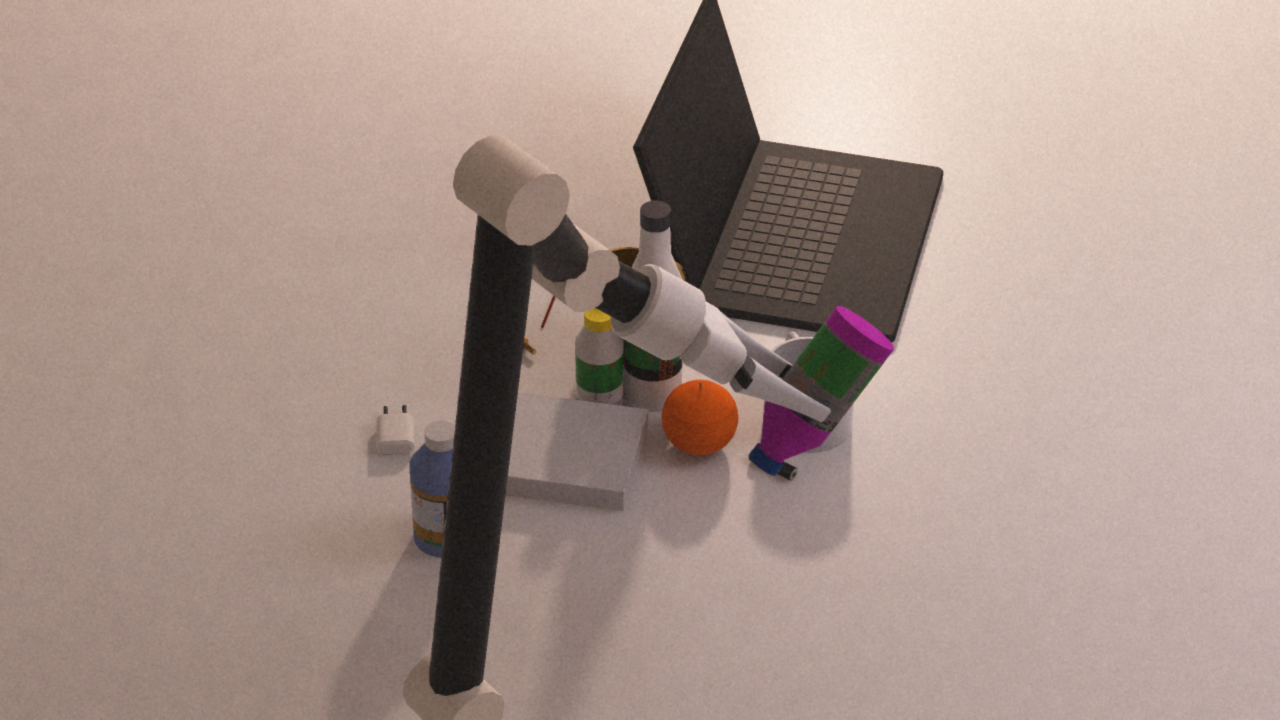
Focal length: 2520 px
what's the real distance pixel (10, 164) to the laptop located at (776, 202)
In m, please. Number only.
Answer:
0.88
Given 4 m, is pixel (271, 331) nearer the camera than that? Reply YES or NO.
Answer:
YES
Quick one: depth of the bottle located at (598, 361)? In m, please. Number only.
Answer:
2.52
Can you tell how far the charger located at (395, 432) is from the camera? In m, please. Number only.
Answer:
2.51
